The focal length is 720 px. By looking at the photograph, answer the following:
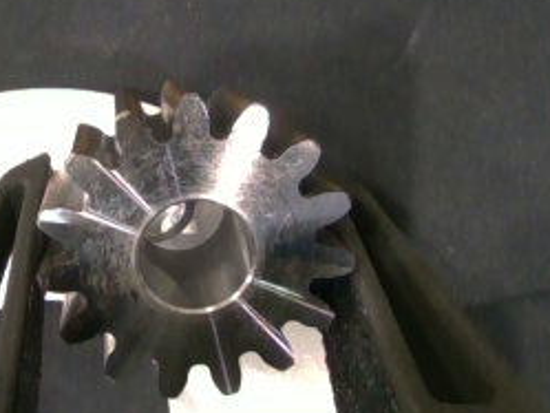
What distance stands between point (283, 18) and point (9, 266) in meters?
0.083

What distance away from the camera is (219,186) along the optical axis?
9.7 centimetres

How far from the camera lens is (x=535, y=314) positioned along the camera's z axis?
16.1 centimetres

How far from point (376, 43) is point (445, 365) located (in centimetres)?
7.8

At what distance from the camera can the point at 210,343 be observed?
0.098 metres

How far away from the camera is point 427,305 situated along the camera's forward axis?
96 mm

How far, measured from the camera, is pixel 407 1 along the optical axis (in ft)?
0.494

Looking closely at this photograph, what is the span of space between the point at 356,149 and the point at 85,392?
0.077m

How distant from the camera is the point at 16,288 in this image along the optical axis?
0.279 feet

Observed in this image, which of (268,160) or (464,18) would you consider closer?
(268,160)

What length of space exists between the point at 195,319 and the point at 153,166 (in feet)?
0.070

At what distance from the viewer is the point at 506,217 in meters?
0.158

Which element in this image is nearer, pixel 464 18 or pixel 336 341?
pixel 336 341

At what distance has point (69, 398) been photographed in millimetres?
151

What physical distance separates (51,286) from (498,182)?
3.86 inches

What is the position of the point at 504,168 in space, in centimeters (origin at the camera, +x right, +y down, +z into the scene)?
(4.4, -0.8, 15.7)

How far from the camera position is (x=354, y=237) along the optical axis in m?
0.105

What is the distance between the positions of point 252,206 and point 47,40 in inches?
2.81

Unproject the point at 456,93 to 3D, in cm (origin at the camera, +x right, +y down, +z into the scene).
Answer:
(3.5, -2.3, 15.4)

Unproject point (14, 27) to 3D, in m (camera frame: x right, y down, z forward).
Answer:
(-0.054, -0.038, 0.142)

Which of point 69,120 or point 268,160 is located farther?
point 69,120
